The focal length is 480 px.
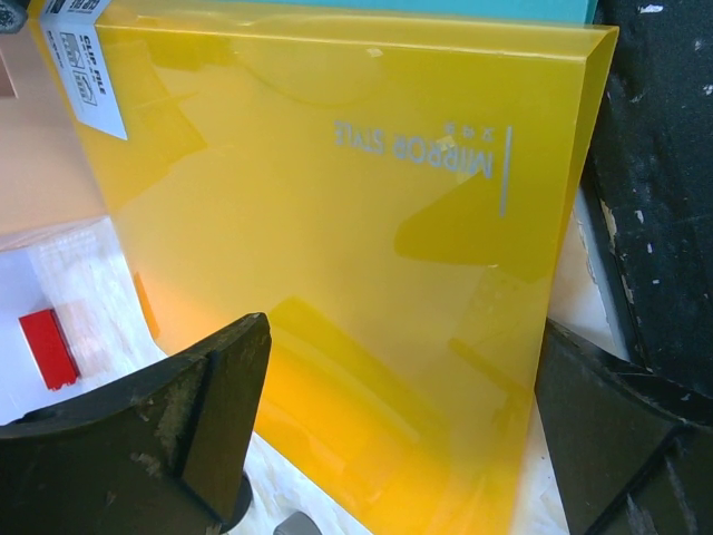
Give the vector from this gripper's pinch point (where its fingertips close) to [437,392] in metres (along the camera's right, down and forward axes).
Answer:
(0.016, 0.024, 0.016)

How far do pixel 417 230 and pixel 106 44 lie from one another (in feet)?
0.588

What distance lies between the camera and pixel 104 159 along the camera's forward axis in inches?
11.48

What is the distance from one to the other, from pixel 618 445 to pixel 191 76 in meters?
0.184

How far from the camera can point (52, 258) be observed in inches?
22.13

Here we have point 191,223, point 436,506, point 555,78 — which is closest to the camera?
point 555,78

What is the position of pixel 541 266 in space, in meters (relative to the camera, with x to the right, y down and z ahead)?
(0.047, 0.000, 0.117)

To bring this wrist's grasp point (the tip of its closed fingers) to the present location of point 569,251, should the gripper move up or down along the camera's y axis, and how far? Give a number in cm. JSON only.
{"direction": "up", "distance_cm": 2.4}

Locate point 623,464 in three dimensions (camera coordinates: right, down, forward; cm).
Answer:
(4.8, 3.5, 8.2)

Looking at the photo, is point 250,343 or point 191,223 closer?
point 250,343

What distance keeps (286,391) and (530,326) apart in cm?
14.9

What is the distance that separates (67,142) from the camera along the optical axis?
1.096ft

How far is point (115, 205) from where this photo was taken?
0.312 meters

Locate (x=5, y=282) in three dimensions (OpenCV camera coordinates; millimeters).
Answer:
(-453, 20, 656)

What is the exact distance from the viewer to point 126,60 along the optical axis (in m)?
0.219

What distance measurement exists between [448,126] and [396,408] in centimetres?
11.1

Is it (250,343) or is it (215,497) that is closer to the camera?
(215,497)

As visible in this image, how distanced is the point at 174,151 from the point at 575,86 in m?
0.183

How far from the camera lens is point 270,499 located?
1.094ft

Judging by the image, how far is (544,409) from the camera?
0.129 m

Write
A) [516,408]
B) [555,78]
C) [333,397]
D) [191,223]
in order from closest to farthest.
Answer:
[555,78], [516,408], [333,397], [191,223]

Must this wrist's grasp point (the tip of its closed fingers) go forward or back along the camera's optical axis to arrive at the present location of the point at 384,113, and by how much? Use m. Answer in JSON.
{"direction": "back", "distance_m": 0.019}

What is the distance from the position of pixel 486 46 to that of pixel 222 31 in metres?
0.100

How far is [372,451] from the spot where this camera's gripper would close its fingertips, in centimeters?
8.6

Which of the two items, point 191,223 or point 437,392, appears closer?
point 437,392

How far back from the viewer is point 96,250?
443mm

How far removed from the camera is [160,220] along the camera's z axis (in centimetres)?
27.0
